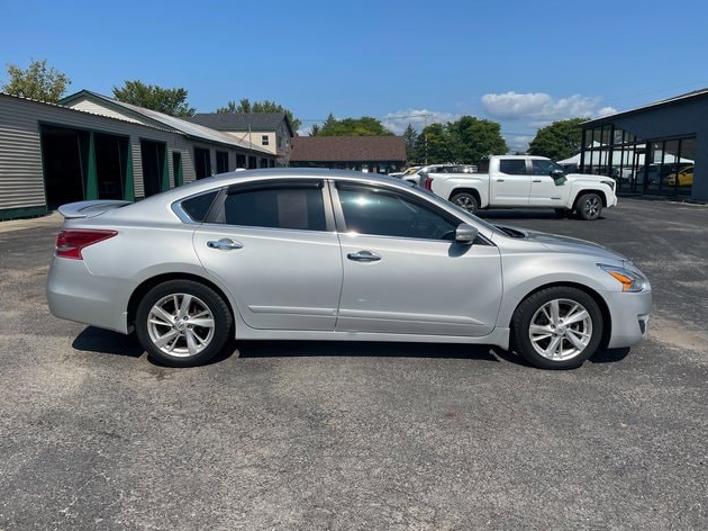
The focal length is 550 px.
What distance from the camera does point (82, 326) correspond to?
5.47 meters

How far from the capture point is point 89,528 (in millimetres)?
2474

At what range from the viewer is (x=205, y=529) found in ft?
8.15

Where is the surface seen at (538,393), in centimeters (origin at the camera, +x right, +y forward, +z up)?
(135, 402, -93)

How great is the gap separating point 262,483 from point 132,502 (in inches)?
24.8

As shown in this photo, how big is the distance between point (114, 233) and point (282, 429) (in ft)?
6.99

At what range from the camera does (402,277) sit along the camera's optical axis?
168 inches

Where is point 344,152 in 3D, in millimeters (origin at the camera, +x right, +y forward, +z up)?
(-1256, 72715, 14885)

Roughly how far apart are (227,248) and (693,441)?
3391 mm

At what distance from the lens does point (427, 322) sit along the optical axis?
4.35 meters

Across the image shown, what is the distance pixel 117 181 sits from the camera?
2372cm

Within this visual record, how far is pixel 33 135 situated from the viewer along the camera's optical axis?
54.5 feet

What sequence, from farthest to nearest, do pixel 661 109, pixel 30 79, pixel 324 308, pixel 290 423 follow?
pixel 30 79 > pixel 661 109 > pixel 324 308 > pixel 290 423

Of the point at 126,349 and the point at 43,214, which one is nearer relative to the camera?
the point at 126,349

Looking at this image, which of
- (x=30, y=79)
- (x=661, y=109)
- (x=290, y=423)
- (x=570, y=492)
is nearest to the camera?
(x=570, y=492)

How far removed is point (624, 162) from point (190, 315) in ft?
119

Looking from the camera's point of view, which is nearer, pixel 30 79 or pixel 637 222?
pixel 637 222

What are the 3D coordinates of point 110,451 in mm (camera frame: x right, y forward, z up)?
(-1386, 3138, -1059)

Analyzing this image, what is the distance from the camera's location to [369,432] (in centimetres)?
339

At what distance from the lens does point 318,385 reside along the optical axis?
4.10 meters

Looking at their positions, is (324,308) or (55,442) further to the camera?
(324,308)

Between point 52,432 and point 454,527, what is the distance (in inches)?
96.3

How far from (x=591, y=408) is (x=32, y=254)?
9596 mm
